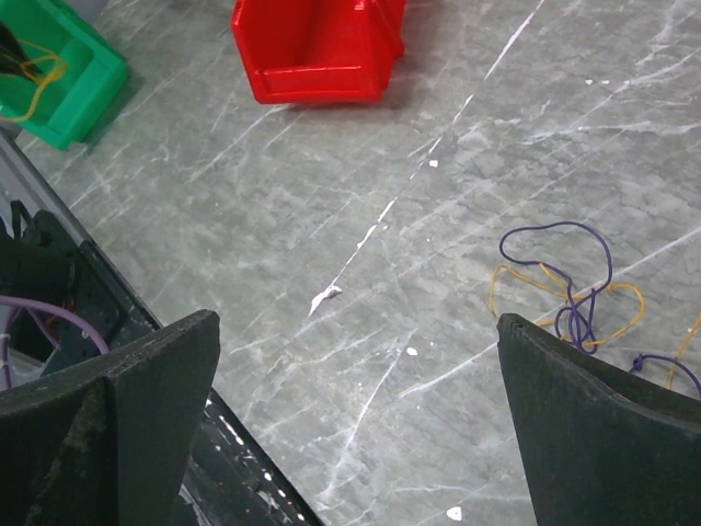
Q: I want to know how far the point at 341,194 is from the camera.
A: About 39.2 cm.
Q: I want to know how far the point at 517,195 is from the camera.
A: About 32.8 cm.
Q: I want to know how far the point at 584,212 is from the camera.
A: About 30.6 cm.
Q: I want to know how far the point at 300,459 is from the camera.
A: About 35.5 cm.
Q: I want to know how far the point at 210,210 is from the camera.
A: About 45.2 cm.
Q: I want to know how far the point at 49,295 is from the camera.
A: About 47.1 cm.
